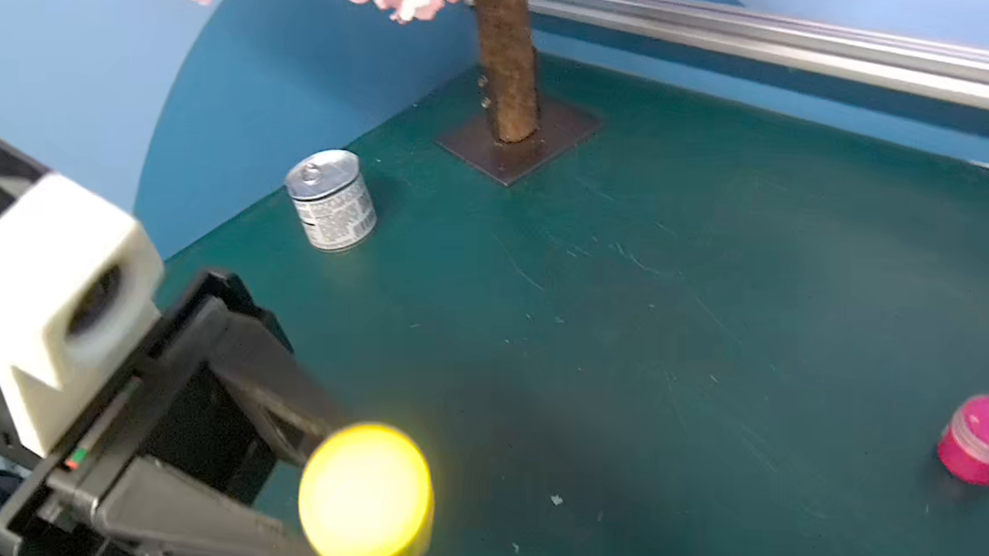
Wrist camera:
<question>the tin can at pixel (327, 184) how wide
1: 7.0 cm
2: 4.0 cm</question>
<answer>1</answer>
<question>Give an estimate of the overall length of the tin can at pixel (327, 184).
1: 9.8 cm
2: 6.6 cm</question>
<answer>1</answer>
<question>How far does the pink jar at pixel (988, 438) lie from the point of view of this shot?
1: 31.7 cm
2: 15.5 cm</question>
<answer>1</answer>
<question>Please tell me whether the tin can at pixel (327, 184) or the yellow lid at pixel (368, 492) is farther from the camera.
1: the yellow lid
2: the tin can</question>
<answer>2</answer>
